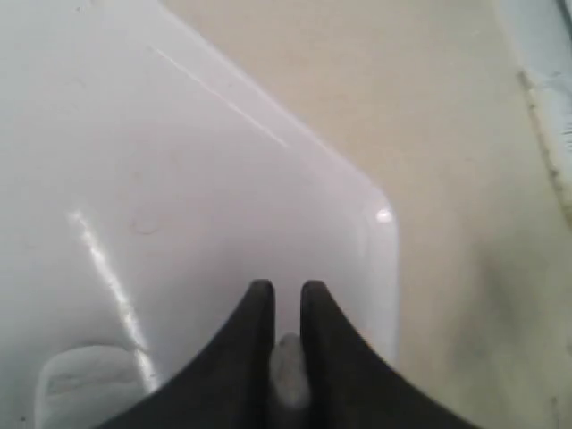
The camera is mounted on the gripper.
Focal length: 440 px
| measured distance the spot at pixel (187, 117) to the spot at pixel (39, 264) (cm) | 8.8 |
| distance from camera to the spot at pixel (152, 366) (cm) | 15.6 |
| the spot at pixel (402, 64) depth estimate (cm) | 39.0 |
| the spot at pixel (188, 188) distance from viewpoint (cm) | 18.9 |
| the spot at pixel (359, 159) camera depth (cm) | 29.6 |
